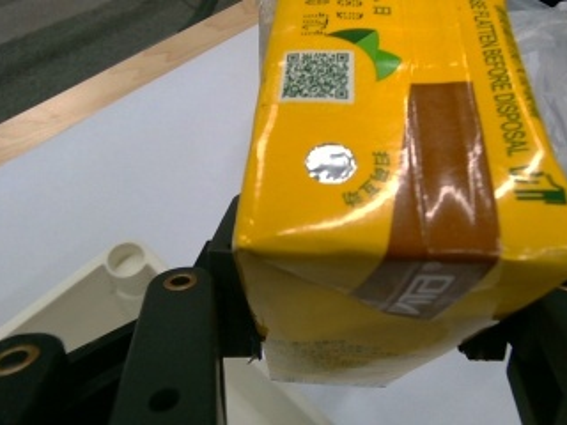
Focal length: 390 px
**From the camera, how far is the carton @ (403, 177)?
A. 4 cm
B. 5 cm**
B

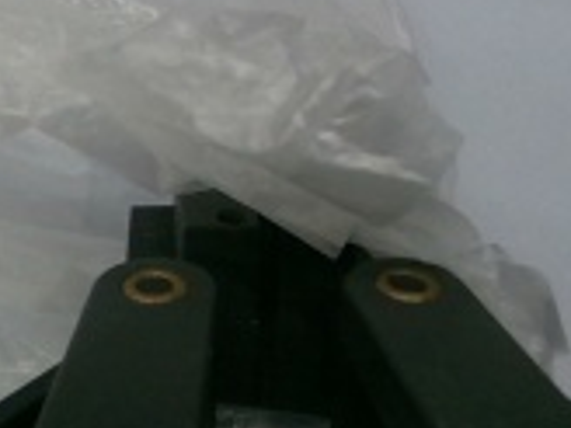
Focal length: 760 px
**From the camera, how far is the point at (398, 332)?
A. 7 cm
B. 20 cm
C. 33 cm
D. 12 cm**
A

